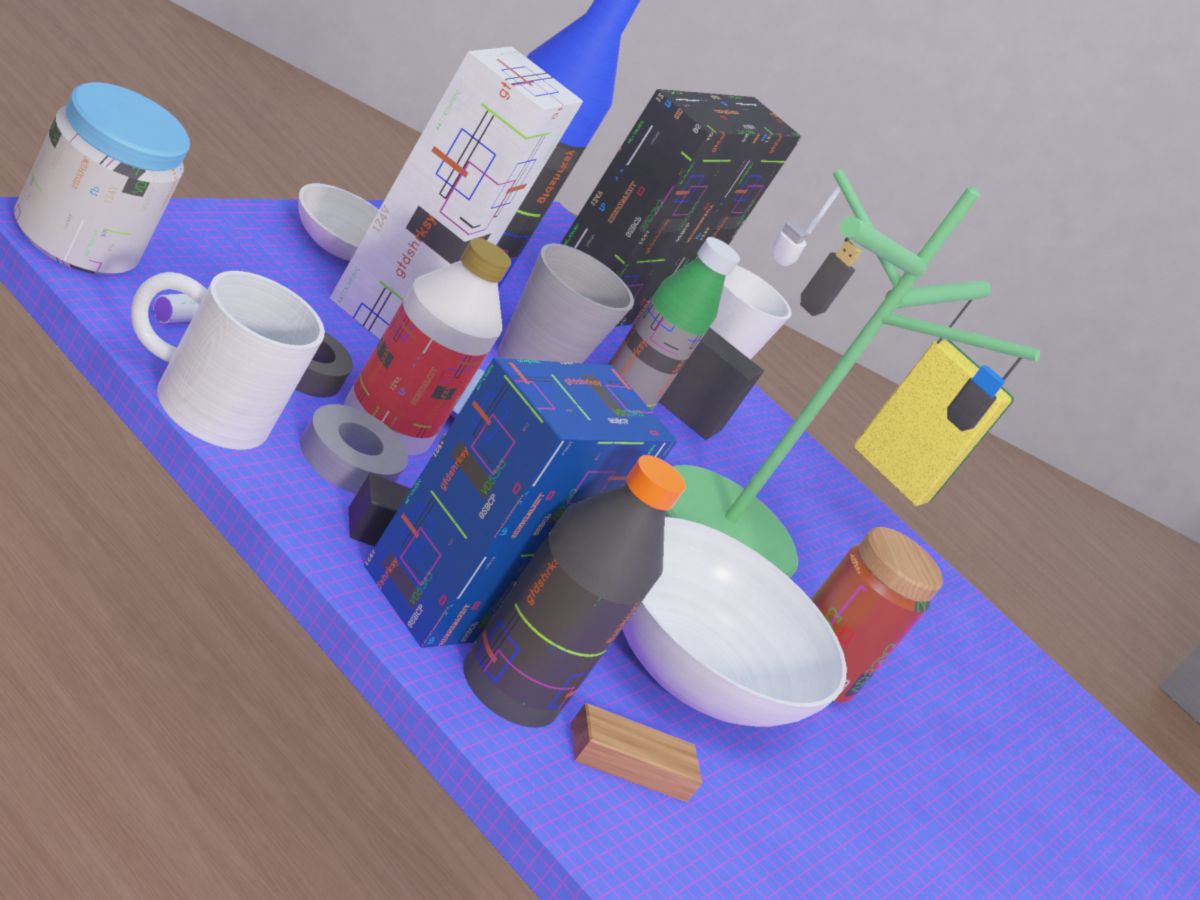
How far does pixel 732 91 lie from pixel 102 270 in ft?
10.320

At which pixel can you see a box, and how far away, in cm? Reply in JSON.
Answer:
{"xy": [506, 489], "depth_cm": 95.9}

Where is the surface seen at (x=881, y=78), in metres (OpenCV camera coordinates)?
(0.665, -0.878, 4.114)

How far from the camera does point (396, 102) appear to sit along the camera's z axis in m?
4.105

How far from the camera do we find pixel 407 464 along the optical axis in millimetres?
1155

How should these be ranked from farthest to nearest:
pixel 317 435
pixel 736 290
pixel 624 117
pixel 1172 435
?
pixel 1172 435, pixel 624 117, pixel 736 290, pixel 317 435

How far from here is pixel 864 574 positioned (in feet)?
3.810

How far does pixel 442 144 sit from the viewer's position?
1.208m

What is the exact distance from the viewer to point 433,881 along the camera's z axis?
7.182 ft

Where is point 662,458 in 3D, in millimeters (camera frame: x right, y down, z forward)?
(36, 5, 1012)

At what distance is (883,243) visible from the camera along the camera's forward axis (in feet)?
3.661

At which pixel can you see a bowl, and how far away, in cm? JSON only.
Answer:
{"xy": [734, 633], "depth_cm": 118.6}

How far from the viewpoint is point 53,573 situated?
225.9 centimetres

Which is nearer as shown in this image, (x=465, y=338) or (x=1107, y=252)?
(x=465, y=338)

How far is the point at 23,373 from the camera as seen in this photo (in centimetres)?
256.2

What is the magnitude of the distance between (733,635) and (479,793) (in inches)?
11.36

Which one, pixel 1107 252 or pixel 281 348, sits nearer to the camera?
pixel 281 348

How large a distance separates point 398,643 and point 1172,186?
370.3 cm

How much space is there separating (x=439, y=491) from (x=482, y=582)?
0.188 ft
